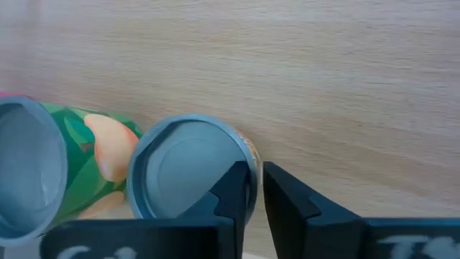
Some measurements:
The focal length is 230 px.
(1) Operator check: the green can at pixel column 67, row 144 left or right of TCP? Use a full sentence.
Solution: Compared with the jaws, the green can at pixel column 67, row 144 is off to the left.
